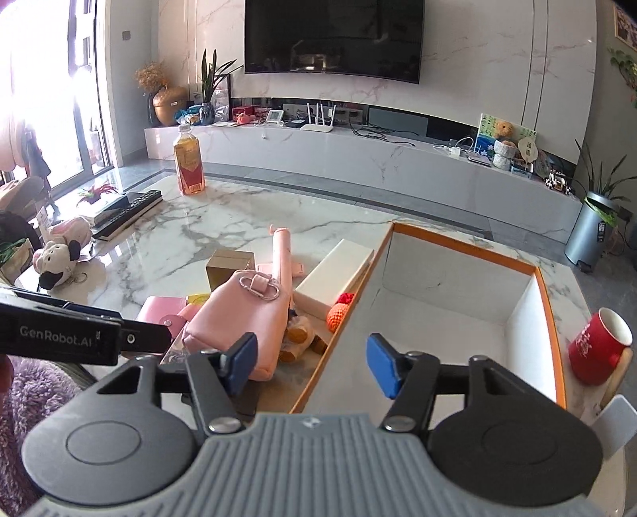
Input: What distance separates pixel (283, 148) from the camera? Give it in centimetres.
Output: 184.6 centimetres
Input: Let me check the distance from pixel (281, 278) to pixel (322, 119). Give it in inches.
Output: 67.8 inches
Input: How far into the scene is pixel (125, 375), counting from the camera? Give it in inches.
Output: 2.6 inches
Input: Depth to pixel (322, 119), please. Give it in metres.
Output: 1.799 metres
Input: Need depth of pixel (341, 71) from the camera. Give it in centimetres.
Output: 155.4 centimetres
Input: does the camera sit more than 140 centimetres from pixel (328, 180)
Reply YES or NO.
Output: YES
